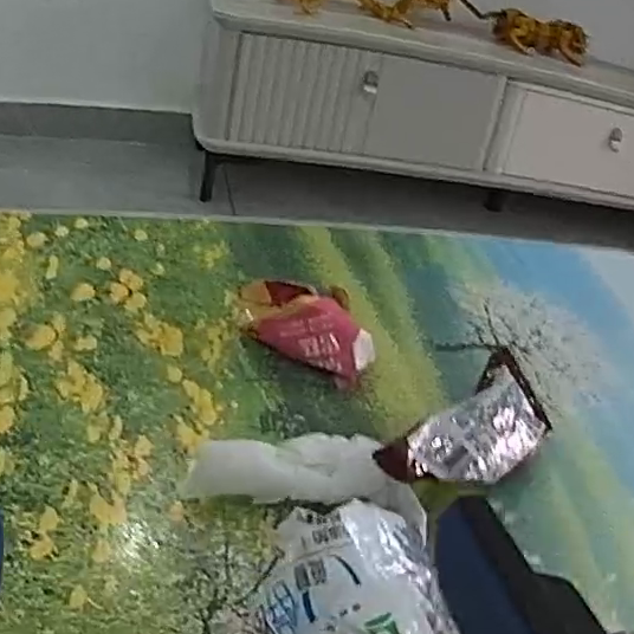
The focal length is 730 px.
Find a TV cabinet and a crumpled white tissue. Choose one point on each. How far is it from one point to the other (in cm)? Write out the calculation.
TV cabinet: at (492, 107), depth ≈ 144.8 cm
Crumpled white tissue: at (279, 467), depth ≈ 26.7 cm
Gap across the image ≈ 75.2 cm
Depth gap = 144.8 − 26.7 = 118.1 cm
Straight-line distance = √(gap across the image² + depth gap²) = √(75.2² + 118.1²) = 140.0 cm
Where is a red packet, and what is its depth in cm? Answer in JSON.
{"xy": [309, 331], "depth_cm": 34.1}
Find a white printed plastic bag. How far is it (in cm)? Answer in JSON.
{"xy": [344, 633], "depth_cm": 18.6}
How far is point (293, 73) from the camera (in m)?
1.380
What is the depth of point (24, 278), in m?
0.383
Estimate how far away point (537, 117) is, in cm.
147.2
